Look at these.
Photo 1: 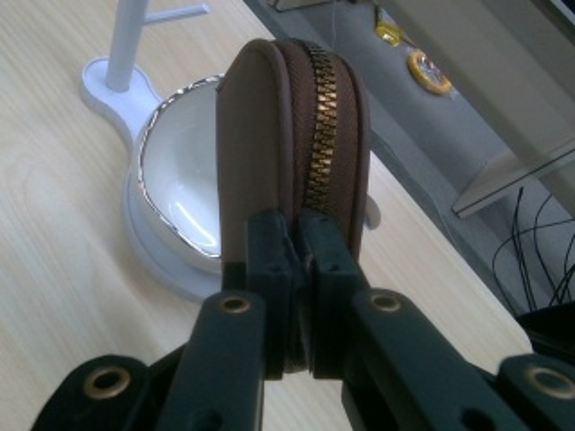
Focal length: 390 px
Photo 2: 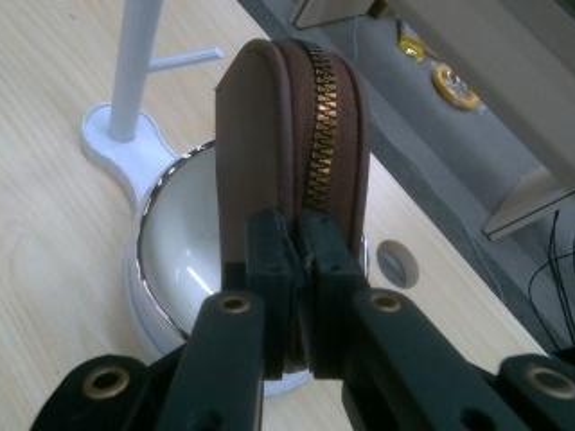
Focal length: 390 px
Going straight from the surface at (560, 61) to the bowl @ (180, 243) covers 141.6 cm.
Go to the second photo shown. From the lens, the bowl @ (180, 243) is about 25.6 cm away.
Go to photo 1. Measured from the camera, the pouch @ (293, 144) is 11.2 cm away.
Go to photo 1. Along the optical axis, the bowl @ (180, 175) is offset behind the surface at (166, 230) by 7.0 cm.
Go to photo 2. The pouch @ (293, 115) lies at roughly 11.4 cm from the camera.
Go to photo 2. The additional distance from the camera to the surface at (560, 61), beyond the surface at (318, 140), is 113.5 cm.
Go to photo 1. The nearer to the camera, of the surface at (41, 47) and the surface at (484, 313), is the surface at (41, 47).
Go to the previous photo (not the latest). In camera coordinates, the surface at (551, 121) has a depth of 138.1 cm.
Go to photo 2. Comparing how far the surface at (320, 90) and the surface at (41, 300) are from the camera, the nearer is the surface at (320, 90).
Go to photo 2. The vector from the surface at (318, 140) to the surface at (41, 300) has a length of 20.7 cm.
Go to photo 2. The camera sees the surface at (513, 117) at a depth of 140.5 cm.
